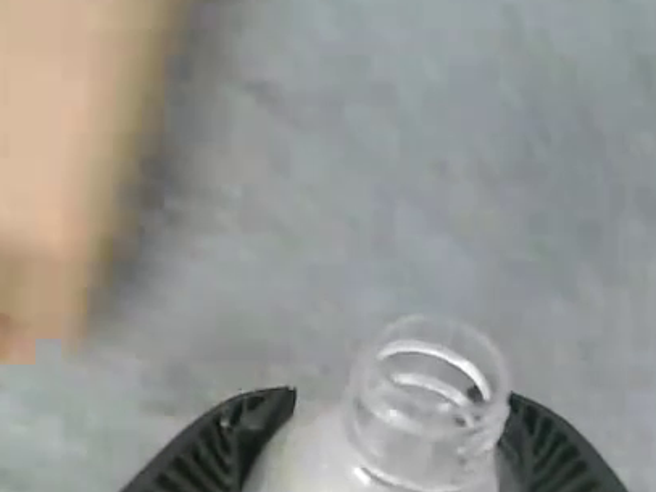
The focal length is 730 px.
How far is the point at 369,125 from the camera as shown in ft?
0.85

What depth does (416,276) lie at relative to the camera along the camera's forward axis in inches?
10.33

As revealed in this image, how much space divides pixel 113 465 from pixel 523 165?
0.18m

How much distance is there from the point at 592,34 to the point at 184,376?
0.19m

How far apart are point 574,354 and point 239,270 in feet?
0.42

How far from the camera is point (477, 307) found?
266 millimetres

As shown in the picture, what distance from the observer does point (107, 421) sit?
0.25m

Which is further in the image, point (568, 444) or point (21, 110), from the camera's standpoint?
point (21, 110)

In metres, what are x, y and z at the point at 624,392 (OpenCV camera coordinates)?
(0.115, 0.057, 0.274)

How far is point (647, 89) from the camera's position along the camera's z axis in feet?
0.88

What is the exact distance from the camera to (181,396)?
256 millimetres

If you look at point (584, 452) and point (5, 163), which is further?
point (5, 163)

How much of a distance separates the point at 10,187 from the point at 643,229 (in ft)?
0.73

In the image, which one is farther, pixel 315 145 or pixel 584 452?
pixel 315 145

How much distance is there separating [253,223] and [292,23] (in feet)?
0.23

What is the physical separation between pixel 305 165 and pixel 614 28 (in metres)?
0.12

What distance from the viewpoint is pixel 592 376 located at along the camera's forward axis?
0.27 m

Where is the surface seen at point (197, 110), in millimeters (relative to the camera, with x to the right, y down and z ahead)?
(-43, -45, 252)

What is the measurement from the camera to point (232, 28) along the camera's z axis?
0.827 ft

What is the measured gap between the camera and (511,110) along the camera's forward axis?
26.4 cm

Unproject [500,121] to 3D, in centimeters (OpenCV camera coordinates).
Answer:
(6.2, -4.5, 26.3)
